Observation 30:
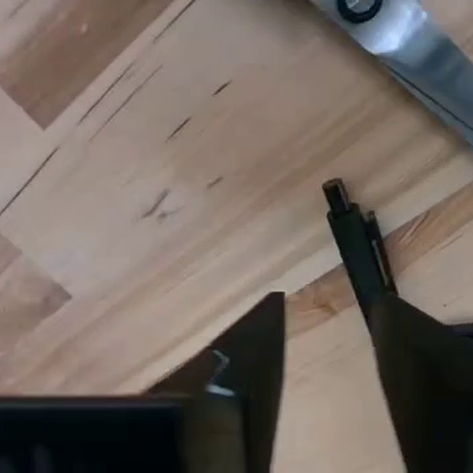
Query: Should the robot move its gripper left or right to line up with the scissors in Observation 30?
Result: Right
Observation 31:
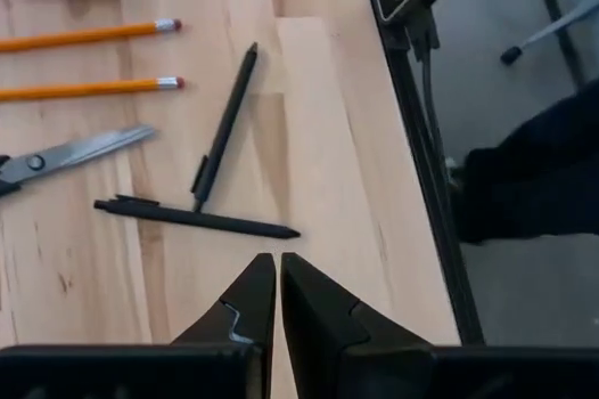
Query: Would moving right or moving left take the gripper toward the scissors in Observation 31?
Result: Left
